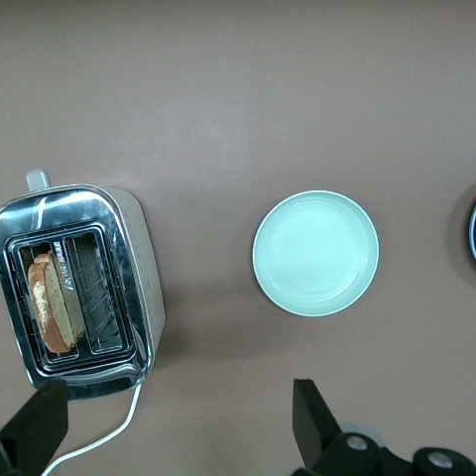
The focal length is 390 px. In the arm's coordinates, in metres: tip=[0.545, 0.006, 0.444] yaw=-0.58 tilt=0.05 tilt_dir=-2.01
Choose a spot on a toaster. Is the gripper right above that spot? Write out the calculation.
Toaster: at (90, 225)
Where the gripper would land: (197, 242)
Error right in the picture ~ -0.114 m
Error up in the picture ~ 0.045 m
Picture right, in the arm's axes = (cos(yaw), sin(yaw)) = (cos(-0.58), sin(-0.58)) = (0.836, -0.548)
Picture up, in the arm's axes = (-sin(yaw), cos(yaw)) = (0.548, 0.836)
Move = error right * picture right + error up * picture up = -0.114 * (0.836, -0.548) + 0.045 * (0.548, 0.836) = (-0.071, 0.100) m
Goal = tip + move = (0.545, 0.006) + (-0.071, 0.100) = (0.474, 0.106) m
Length of the move = sqrt((-0.071)**2 + 0.100**2) = 0.123 m
Lined up (within 0.02 m)? 0.123 >= 0.02, so no
